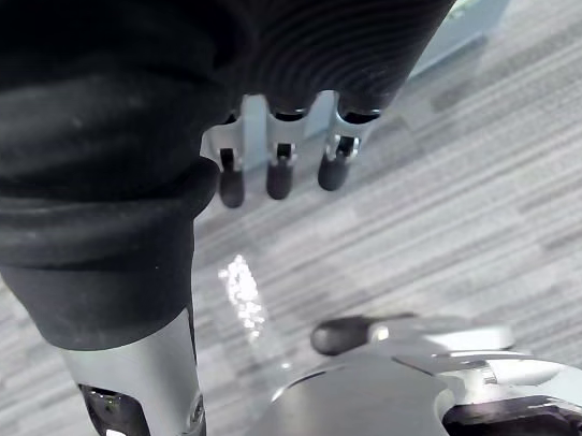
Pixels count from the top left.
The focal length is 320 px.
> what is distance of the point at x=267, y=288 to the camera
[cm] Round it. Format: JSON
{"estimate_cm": 61}
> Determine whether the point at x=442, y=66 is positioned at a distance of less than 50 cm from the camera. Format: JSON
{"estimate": false}
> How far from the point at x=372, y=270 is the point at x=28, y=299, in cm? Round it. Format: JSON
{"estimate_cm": 56}
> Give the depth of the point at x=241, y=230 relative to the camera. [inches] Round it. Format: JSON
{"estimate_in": 25}
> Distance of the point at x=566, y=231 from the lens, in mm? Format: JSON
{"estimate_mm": 544}
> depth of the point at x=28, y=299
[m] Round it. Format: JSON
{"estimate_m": 0.06}
